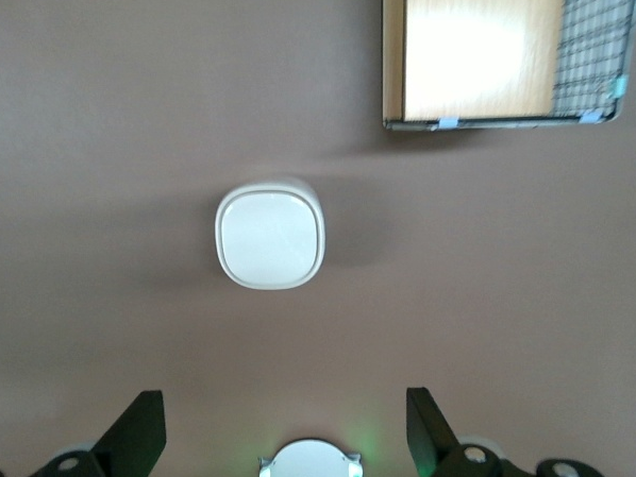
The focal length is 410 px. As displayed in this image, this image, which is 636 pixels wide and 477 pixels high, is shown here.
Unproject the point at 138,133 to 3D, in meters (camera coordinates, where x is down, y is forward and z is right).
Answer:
(-0.154, 0.597, -0.262)

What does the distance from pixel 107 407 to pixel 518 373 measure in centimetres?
72.6

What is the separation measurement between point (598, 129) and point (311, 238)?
455 mm

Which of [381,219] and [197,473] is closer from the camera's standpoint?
[381,219]

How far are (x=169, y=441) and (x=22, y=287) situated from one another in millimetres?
371

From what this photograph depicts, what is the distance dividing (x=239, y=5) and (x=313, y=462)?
71.3cm

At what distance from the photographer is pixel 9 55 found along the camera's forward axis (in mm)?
569

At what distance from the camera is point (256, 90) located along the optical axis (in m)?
0.581

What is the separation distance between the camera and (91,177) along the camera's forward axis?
0.615 meters

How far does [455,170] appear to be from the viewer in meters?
0.609

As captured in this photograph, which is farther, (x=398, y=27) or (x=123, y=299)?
(x=123, y=299)

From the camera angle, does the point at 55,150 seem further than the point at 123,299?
No

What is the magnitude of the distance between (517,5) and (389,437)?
68.7 centimetres

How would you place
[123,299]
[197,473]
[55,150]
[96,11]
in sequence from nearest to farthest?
1. [96,11]
2. [55,150]
3. [123,299]
4. [197,473]

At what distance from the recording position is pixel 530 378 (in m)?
0.702

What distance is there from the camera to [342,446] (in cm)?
74.3

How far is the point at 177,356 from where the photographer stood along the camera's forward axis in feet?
2.281

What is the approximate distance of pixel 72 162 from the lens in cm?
60.8

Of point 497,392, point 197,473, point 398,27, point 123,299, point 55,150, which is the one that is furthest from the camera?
point 197,473

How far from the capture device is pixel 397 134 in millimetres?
596

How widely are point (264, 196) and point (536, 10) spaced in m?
0.369

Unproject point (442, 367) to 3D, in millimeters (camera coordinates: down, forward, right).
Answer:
(220, 697, 214)

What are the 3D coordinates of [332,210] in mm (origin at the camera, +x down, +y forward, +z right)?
(-42, 626, 22)
